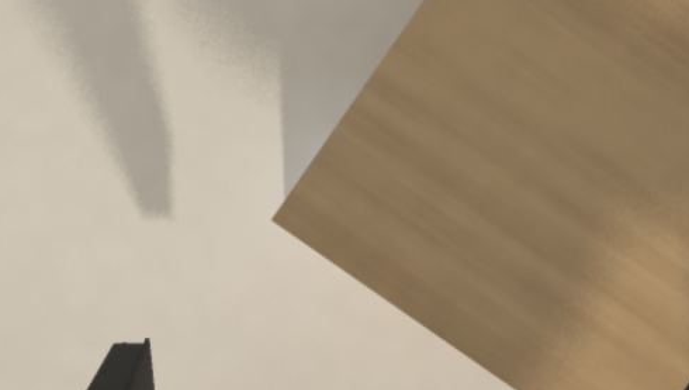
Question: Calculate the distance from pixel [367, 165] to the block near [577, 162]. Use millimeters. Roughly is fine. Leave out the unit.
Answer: 26

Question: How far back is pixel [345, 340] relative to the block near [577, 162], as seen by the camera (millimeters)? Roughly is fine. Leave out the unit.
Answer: 54

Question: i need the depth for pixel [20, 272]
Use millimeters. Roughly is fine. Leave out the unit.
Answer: 155

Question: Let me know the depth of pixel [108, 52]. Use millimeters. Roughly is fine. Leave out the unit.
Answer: 155

